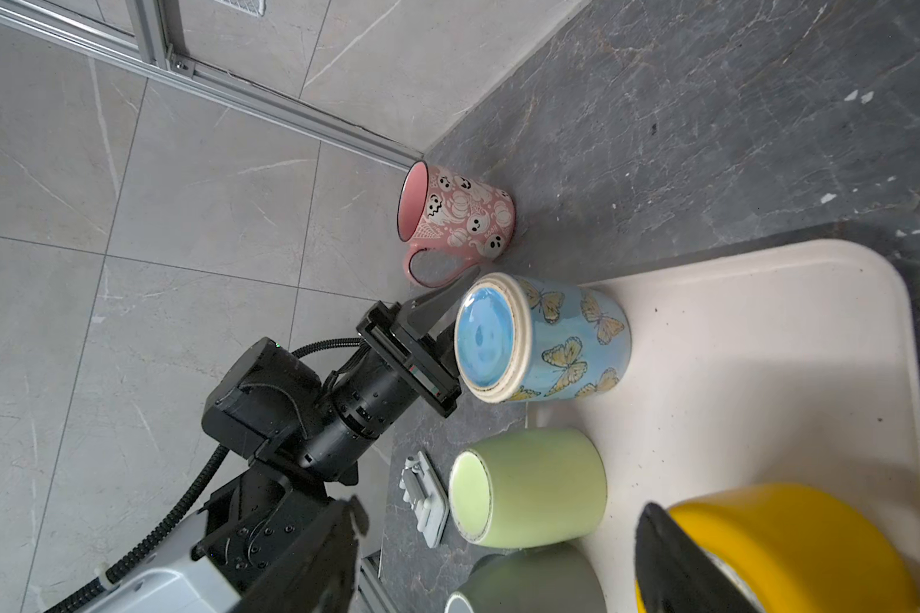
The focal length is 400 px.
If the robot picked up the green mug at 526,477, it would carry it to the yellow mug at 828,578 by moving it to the right in the frame.
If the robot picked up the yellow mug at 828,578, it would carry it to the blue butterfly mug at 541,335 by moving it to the left in the frame.
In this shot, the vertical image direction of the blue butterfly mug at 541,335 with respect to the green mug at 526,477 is up.
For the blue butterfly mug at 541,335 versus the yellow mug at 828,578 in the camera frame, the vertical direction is up.
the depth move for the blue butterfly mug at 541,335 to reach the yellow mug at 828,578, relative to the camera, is closer
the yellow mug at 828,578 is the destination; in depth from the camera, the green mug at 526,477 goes closer
